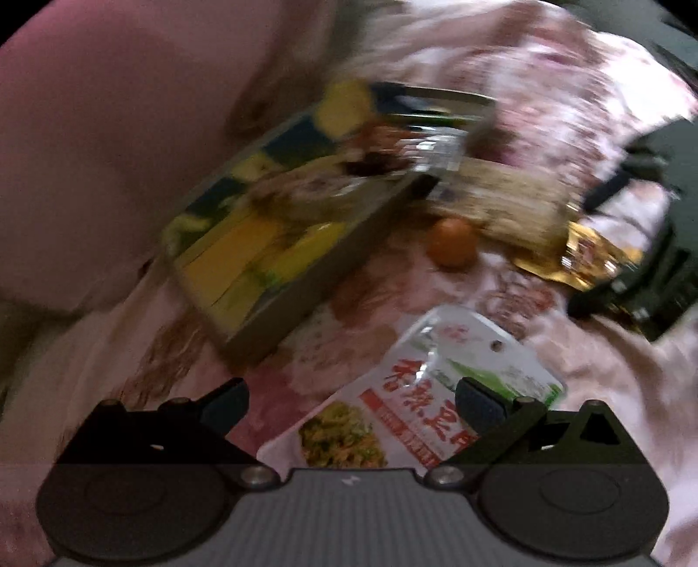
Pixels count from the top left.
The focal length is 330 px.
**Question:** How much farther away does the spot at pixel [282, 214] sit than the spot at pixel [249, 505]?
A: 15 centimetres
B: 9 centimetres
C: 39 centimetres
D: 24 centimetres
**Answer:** D

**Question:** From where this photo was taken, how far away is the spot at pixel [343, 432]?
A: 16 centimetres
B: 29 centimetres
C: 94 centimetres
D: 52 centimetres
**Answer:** A

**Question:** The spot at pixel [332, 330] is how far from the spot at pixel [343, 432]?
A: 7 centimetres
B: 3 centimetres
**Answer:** A

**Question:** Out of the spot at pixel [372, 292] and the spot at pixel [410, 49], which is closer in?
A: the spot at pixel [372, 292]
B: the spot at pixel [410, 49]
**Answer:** A

